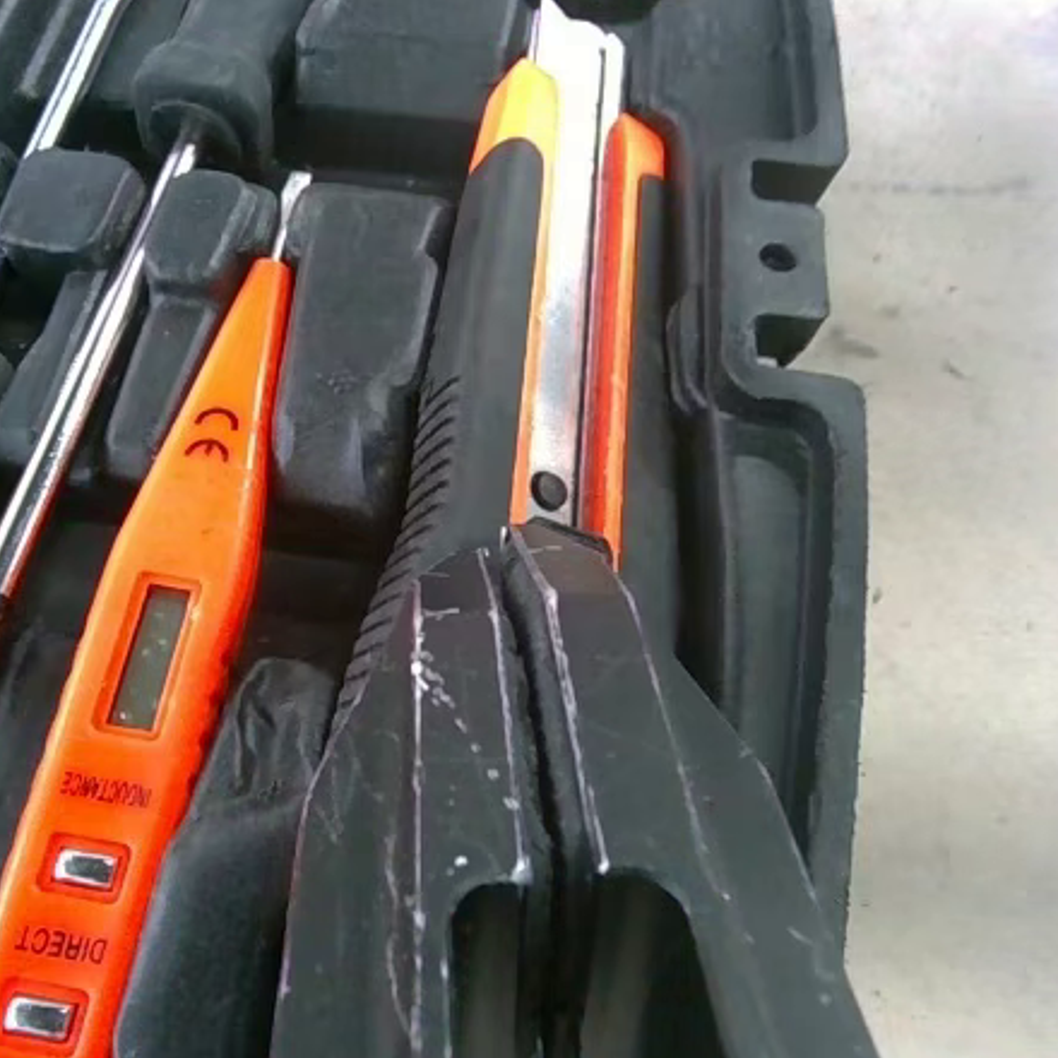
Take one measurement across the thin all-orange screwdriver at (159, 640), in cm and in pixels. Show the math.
Real size ≈ 1.7 cm
Endpoints: (88, 620), (229, 661)
Apparent size = √((229 - 88)² + (661 - 620)²) = 147 px
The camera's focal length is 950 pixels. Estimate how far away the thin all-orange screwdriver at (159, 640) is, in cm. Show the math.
Distance = focal length × real size / apparent size = 950 × 1.7 / 147 = 11.0 cm
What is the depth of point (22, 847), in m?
0.100
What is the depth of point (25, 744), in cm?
11.0
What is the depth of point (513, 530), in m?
0.100
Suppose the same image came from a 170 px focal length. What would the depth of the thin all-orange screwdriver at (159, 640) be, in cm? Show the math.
Distance = focal length × real size / apparent size = 170 × 1.7 / 147 = 2.0 cm
